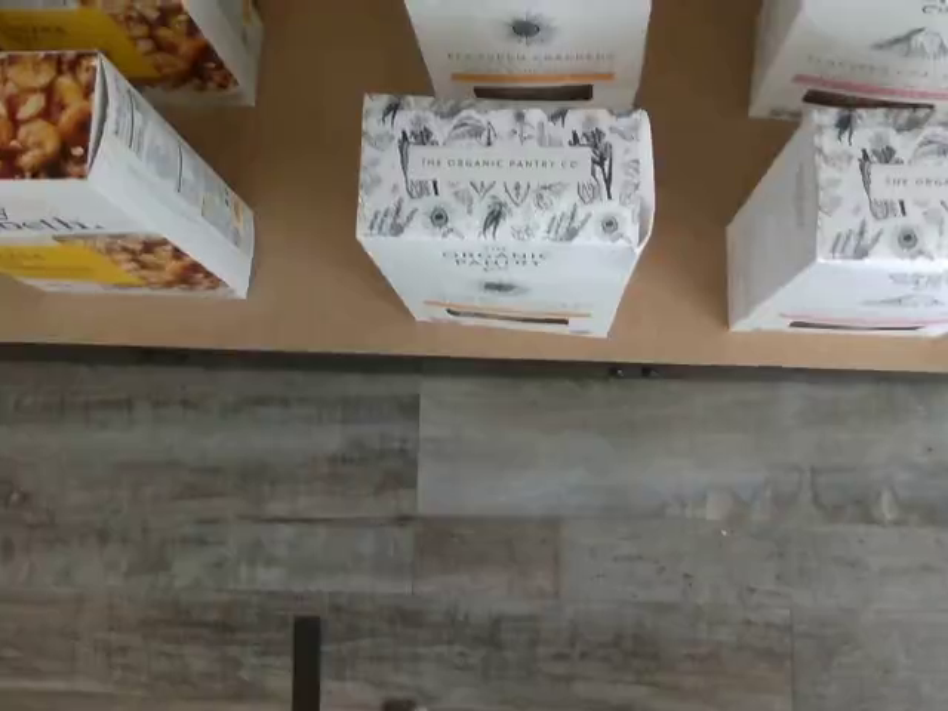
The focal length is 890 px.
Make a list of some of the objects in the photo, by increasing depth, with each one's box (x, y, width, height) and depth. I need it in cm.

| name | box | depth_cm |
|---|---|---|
| white patterned cracker box | [727, 108, 221, 228] | 36.4 |
| white patterned cracker box | [358, 95, 297, 243] | 37.1 |
| white patterned cracker box | [0, 52, 255, 246] | 38.0 |
| white patterned cracker box | [751, 0, 197, 118] | 46.4 |
| white patterned cracker box | [406, 0, 246, 108] | 47.7 |

